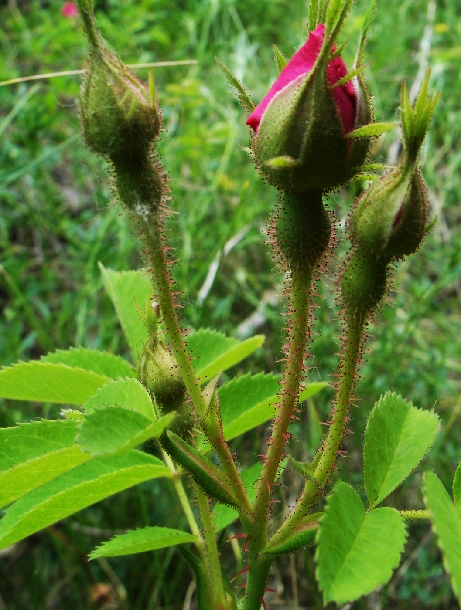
Input: is the crimson flower bud located at column 311, row 121 thinner than 0.03 m across
Output: Yes
Input: How long is the rose bud located at column 397, row 193, measured along its longest visible side?
Output: Roughly 0.032 m
Input: What width must the gripper clear to close on the green leaflet located at column 356, row 547?
Output: Roughly 0.017 m
Input: Say the depth of the green stem located at column 179, row 341.
Output: Roughly 0.166 m
